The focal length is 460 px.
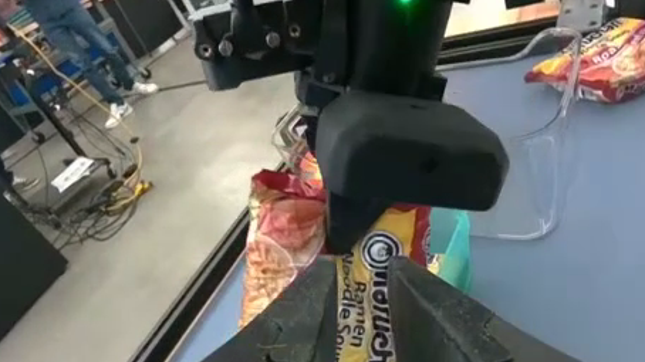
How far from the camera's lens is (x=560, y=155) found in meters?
0.422

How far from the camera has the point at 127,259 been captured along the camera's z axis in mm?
2252

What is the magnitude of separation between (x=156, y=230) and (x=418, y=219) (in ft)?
7.691

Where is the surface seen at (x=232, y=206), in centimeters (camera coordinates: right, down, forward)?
(-44.5, 12.7, 226.4)

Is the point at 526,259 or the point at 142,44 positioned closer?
the point at 526,259

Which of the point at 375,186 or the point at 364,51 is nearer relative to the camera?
the point at 375,186

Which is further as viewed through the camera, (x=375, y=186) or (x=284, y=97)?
(x=284, y=97)

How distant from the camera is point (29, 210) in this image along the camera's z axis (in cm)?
291.7

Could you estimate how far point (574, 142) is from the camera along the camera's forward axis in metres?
0.429

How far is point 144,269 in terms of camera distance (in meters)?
2.125

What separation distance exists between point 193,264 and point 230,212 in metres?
0.338

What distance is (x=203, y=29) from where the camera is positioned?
183 millimetres

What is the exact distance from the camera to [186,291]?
0.457 m

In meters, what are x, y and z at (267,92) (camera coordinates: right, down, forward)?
(-0.395, -0.632, 3.333)

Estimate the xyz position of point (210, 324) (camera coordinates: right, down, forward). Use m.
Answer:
(-0.104, 0.134, 0.424)

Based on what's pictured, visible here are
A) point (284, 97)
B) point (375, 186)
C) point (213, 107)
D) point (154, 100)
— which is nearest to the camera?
point (375, 186)

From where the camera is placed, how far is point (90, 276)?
2265 mm

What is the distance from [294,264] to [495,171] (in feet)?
0.342

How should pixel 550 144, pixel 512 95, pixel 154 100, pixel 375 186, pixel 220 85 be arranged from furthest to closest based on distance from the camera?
1. pixel 154 100
2. pixel 512 95
3. pixel 550 144
4. pixel 220 85
5. pixel 375 186

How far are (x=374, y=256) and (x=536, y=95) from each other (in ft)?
1.287

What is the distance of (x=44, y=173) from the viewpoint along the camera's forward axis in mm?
3404

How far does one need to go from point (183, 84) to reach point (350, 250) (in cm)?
441.4

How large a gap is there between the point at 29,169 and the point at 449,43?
154.87 inches
